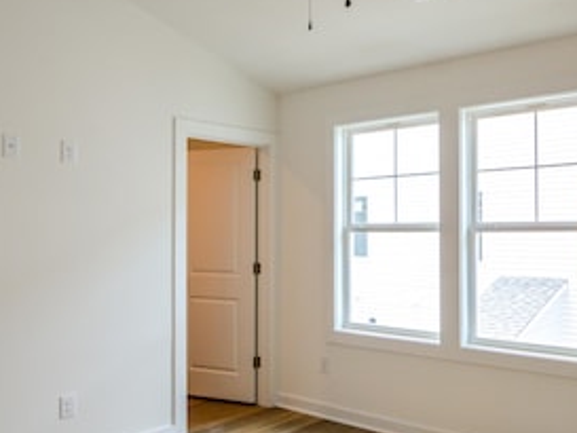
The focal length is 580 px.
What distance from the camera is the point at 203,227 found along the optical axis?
16.7 ft

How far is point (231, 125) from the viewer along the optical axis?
4.43 meters

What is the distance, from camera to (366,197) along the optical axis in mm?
4333

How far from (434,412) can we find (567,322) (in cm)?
109

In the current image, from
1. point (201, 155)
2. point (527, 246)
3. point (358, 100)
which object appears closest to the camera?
point (527, 246)

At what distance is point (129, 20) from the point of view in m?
3.88

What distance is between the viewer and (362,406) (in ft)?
13.7

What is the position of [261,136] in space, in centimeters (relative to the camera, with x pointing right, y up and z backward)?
(-19, 63, -465)

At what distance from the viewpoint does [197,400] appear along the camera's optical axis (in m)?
5.03

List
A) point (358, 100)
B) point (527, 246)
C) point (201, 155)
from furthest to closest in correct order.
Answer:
1. point (201, 155)
2. point (358, 100)
3. point (527, 246)

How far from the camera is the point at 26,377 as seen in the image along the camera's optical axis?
3455 mm

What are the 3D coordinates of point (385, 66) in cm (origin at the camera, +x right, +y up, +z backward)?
(69, 104, -399)

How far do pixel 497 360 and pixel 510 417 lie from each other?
1.12ft

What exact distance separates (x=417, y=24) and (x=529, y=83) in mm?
758

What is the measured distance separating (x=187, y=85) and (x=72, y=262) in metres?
1.41

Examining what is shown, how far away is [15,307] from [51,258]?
321 mm

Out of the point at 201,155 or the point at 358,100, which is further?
the point at 201,155

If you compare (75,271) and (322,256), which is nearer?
(75,271)

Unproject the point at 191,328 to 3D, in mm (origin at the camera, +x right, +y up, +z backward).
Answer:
(-801, -963, -5178)

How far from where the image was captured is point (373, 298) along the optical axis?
4273 millimetres

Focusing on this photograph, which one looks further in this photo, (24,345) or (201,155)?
(201,155)

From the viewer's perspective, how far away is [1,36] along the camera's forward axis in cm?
339

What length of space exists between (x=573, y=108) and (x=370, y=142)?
1.51m
